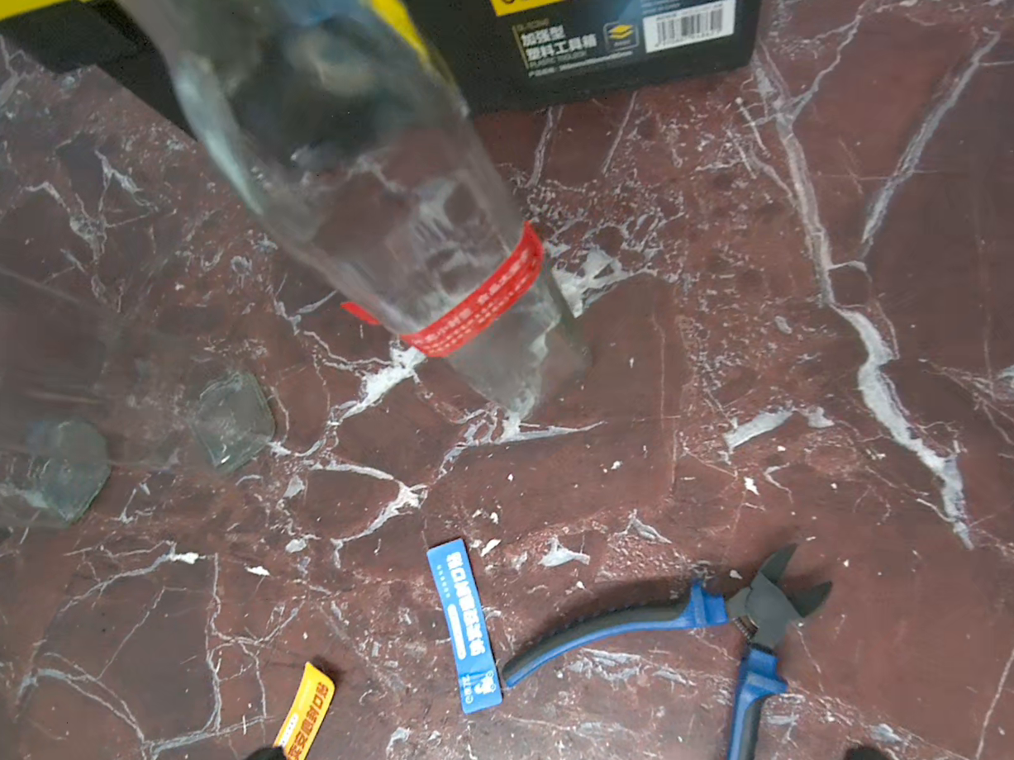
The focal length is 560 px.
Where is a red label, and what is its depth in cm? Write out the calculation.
Position in the image: (484, 300)
Edges: (422, 352), (542, 243)
Apparent span = √((542 − 422)² + (352 − 243)²) = 162 px
Actual span ≈ 5.2 cm
Depth = focal length × actual span ÷ apparent span = 560 × 5.2 ÷ 162 = 18.0 cm
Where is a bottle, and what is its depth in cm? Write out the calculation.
Position in the image: (365, 168)
Edges: (264, 228), (459, 91)
Apparent span = √((459 − 264)² + (228 − 91)²) = 238 px
Actual span ≈ 5.4 cm
Depth = focal length × actual span ÷ apparent span = 560 × 5.4 ÷ 238 = 12.7 cm
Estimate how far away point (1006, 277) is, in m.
0.257
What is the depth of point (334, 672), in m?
0.307
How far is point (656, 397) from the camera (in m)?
0.286
